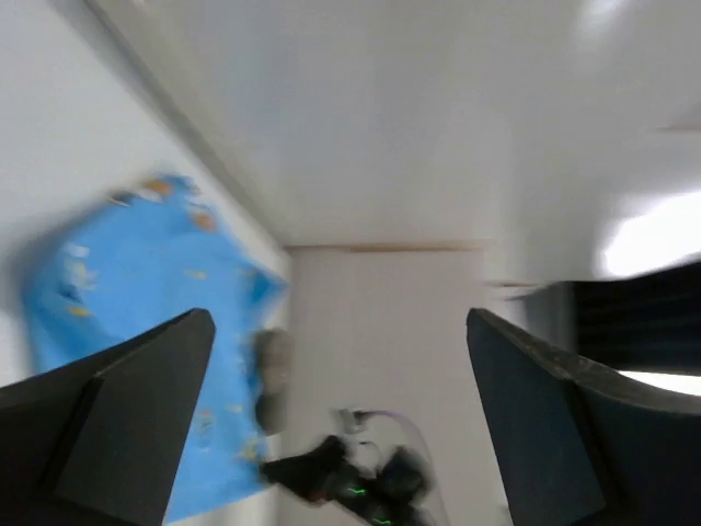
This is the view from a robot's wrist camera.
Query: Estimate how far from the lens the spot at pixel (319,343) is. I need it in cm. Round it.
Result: 106 centimetres
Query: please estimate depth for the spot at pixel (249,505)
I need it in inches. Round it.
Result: 34 inches
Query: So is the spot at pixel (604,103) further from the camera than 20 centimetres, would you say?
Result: yes
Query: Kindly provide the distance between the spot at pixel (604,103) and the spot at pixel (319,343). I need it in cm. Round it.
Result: 80 centimetres
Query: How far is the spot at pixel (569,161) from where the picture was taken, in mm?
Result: 549 millimetres
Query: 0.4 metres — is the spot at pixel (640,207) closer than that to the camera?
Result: no
